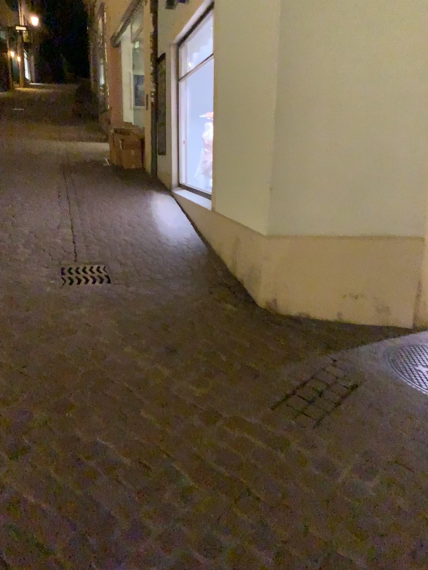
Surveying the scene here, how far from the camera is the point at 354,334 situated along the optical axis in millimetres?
3035

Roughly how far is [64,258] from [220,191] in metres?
1.45

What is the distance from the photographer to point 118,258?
4.05 metres

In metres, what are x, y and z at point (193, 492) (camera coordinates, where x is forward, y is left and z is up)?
(1.67, 0.07, -0.76)

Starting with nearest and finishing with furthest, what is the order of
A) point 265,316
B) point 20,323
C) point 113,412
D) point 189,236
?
point 113,412 < point 20,323 < point 265,316 < point 189,236

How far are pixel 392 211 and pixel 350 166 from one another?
412mm

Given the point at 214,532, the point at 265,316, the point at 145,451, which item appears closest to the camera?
the point at 214,532

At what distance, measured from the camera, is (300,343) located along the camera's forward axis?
9.30 ft

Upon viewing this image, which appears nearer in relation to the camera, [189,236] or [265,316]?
[265,316]

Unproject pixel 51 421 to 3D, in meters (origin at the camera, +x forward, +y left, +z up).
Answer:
(1.96, 0.67, -0.59)

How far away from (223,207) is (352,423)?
2423 mm

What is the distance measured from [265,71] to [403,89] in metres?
0.85

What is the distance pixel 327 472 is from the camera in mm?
1817

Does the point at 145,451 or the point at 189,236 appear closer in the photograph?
the point at 145,451

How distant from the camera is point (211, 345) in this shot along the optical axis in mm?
2701

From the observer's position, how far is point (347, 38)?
2.80 m

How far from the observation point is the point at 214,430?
2.01 metres

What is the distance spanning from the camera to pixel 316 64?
283 cm

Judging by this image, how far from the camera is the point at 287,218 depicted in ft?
10.1

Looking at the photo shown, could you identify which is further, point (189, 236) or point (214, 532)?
point (189, 236)

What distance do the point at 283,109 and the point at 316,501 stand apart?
223cm

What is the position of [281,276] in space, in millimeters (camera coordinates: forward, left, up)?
(3160, -452, 18)

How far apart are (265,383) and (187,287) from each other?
1276 mm
